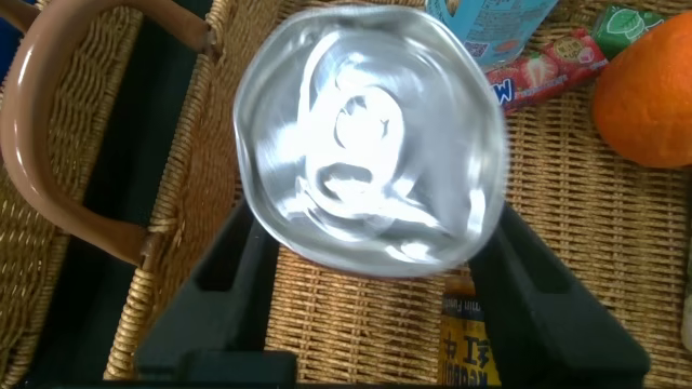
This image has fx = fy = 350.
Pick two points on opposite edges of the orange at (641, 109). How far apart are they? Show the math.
Physical span ≈ 6.6 cm
Endpoints: (641, 37), (641, 164)
Span in pixels = 164 − 37 = 127 px
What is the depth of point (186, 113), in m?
0.17
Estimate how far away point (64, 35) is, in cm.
11.5
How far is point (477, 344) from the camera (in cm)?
14.3
